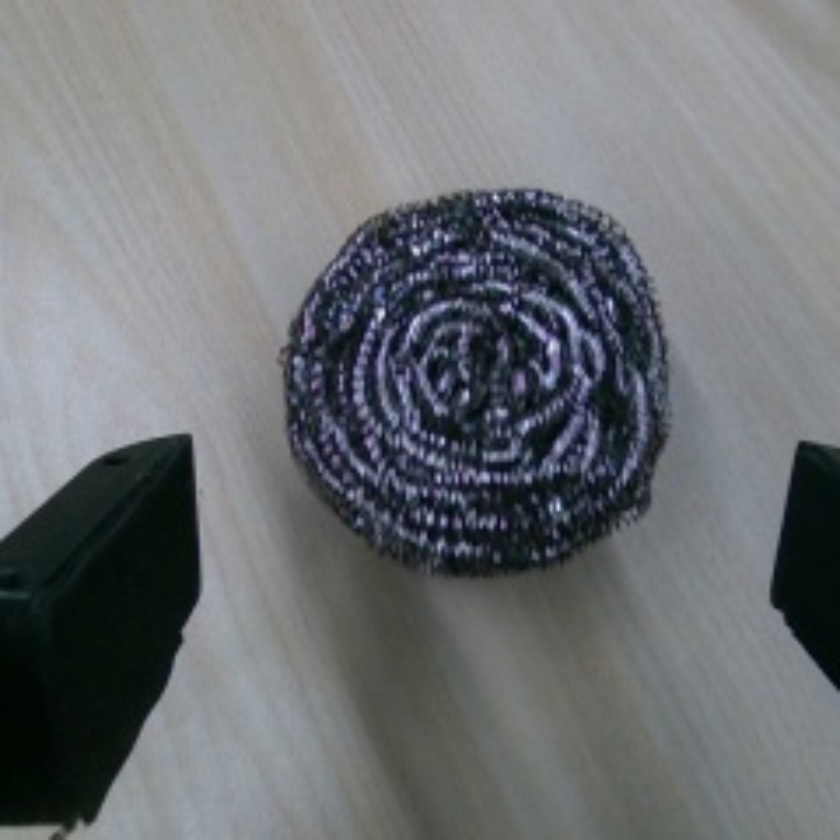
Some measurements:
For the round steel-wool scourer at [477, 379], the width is 2.2 inches.
